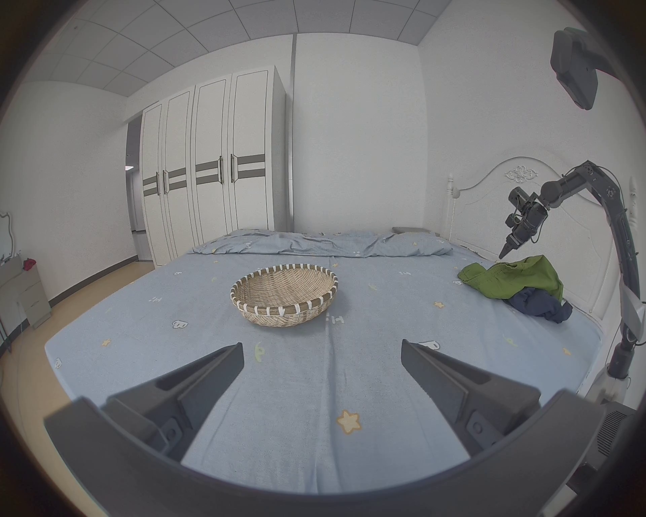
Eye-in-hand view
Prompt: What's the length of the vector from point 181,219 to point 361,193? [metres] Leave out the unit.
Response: 1.86

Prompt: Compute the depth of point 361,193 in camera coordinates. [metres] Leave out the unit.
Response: 1.82

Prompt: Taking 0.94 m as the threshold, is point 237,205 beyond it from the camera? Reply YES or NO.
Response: YES

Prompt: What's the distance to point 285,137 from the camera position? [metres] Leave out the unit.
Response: 1.59

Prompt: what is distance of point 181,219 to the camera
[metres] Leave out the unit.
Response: 1.38

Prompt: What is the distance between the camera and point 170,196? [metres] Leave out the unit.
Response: 1.30

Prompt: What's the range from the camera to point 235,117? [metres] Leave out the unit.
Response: 1.11

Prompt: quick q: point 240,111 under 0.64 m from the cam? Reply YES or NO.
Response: NO

